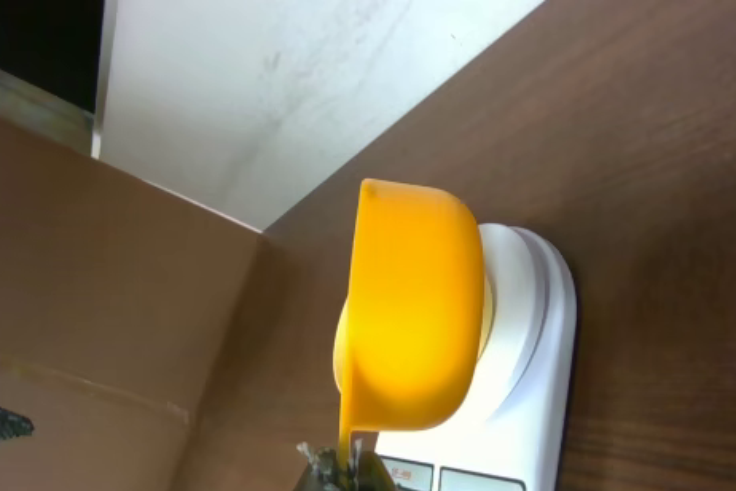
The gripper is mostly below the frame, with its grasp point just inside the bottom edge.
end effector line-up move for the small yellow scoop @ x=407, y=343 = 1.0 centimeters right and 1.8 centimeters up
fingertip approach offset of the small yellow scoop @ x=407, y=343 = 1.7 centimeters
